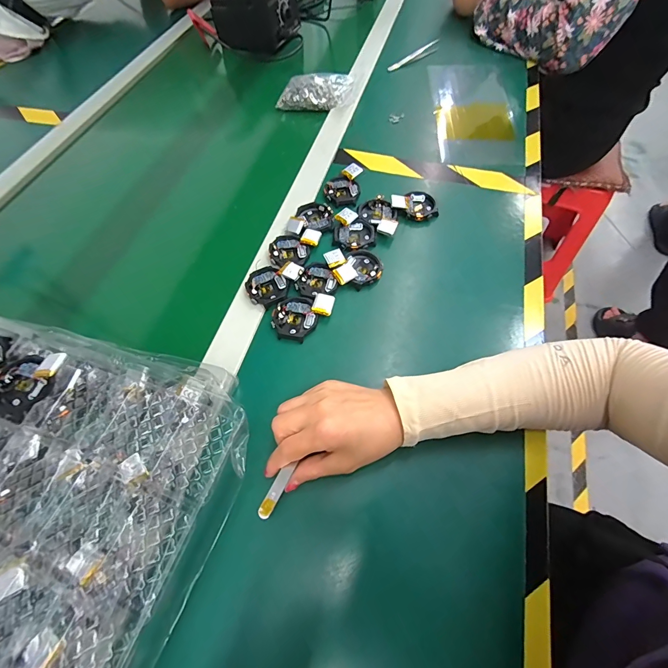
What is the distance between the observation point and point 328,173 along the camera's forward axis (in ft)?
1.658

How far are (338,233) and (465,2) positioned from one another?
71.4 cm

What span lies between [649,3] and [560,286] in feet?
2.855

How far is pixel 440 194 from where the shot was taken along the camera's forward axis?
481mm

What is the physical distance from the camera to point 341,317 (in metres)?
0.395

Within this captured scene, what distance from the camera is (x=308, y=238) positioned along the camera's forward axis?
16.74 inches

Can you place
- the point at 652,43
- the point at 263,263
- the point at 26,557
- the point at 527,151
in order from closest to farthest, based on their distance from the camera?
1. the point at 26,557
2. the point at 263,263
3. the point at 527,151
4. the point at 652,43

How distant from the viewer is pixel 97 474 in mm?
280

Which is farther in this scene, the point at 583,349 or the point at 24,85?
the point at 24,85

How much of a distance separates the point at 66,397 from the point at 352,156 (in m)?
0.476

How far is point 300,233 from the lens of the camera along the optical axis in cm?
43.5

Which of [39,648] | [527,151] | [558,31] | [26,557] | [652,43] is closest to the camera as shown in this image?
[39,648]

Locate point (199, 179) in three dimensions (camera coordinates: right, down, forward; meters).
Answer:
(-0.358, -0.413, 0.926)

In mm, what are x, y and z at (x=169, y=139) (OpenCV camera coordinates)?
(-416, -494, 880)

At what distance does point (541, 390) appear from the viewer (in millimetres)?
286

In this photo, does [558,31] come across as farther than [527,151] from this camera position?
Yes

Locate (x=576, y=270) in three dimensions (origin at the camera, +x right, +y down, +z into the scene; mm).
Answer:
(940, -245, 1343)

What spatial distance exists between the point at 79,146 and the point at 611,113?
47.66 inches

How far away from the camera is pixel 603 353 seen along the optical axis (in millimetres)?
291

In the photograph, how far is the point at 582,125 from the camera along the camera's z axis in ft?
2.738

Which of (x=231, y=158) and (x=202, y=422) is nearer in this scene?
(x=202, y=422)

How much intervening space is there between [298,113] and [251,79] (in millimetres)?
384

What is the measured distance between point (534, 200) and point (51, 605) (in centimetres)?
63.9
